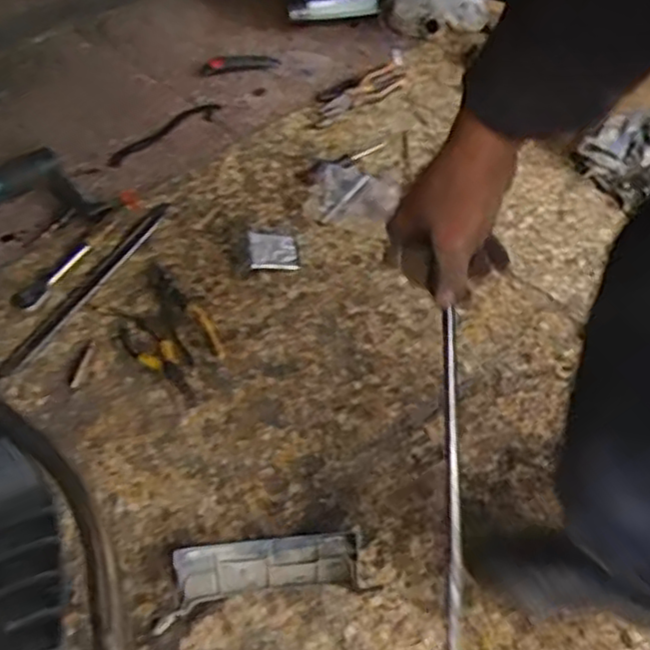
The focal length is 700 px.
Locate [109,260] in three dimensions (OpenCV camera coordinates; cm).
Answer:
(-34.0, -10.2, 109.7)

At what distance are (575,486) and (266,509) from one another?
38.9cm

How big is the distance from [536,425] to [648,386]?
476 millimetres

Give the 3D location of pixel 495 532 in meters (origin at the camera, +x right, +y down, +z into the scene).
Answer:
(0.205, 0.249, 0.837)

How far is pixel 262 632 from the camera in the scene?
756 mm

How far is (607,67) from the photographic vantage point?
0.405m

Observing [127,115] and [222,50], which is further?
[222,50]

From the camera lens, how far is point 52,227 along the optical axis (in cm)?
111.7

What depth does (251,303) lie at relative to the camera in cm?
105.0

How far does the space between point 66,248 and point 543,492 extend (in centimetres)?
79.0

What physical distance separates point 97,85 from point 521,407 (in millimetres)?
1032

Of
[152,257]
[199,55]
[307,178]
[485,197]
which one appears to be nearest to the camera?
[485,197]

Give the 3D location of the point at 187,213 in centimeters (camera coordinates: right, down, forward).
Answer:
(-23.1, -18.8, 117.0)

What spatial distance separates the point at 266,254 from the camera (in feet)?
3.603

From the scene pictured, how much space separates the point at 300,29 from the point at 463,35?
37.0 centimetres

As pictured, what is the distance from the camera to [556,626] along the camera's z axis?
2.529 ft

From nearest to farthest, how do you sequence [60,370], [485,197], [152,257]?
[485,197], [60,370], [152,257]

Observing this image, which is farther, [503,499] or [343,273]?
[343,273]

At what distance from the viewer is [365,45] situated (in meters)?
1.543

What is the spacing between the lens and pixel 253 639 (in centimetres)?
75.1

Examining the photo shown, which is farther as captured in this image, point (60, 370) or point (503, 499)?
point (60, 370)

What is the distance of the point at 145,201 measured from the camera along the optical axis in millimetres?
1176

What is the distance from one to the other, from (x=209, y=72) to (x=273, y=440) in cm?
89.5
